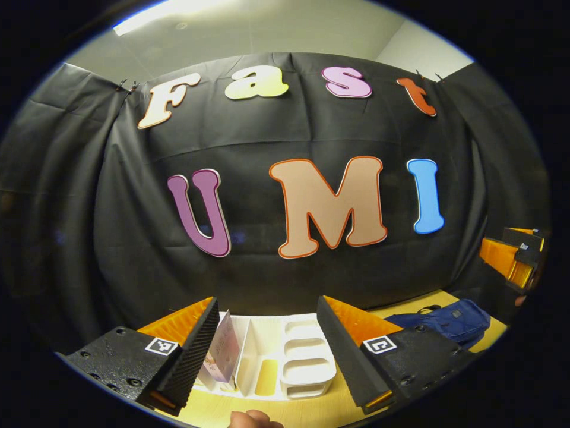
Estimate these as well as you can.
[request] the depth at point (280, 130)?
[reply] Approx. 21.1in
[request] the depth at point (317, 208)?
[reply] Approx. 21.1in
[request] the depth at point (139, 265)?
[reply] Approx. 20.4in
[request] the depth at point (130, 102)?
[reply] Approx. 19.9in
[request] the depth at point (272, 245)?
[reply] Approx. 21.5in
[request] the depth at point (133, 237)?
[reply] Approx. 20.3in
